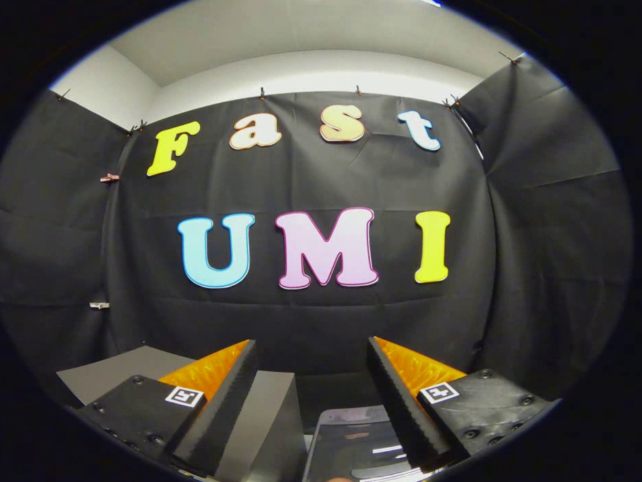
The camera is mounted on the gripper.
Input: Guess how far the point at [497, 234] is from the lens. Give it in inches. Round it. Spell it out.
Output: thirty inches
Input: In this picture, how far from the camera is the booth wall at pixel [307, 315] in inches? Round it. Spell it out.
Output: thirty inches
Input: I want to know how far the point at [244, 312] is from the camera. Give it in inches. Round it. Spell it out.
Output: thirty inches
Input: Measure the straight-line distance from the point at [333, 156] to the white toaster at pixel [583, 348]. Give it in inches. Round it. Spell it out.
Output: not in this picture
